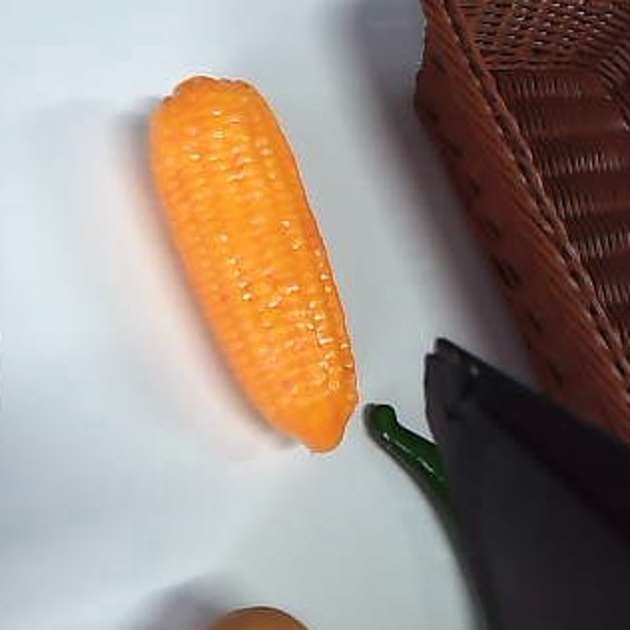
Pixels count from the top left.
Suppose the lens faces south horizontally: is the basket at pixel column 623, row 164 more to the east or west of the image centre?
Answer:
west
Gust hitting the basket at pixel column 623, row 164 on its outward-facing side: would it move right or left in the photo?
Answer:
left
